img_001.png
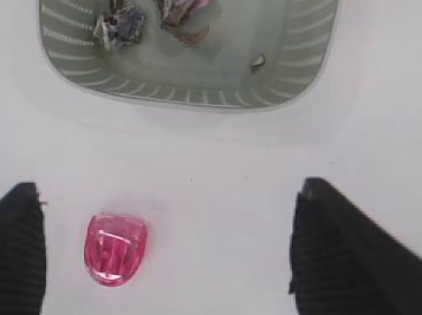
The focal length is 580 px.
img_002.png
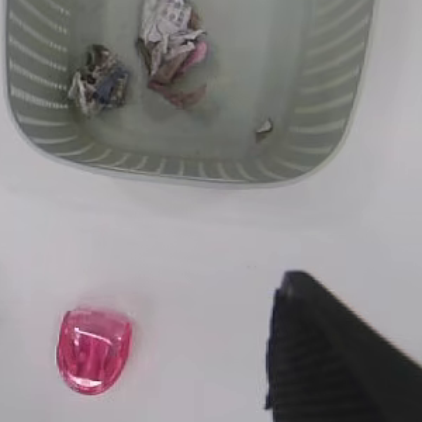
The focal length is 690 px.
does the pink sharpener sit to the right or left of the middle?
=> left
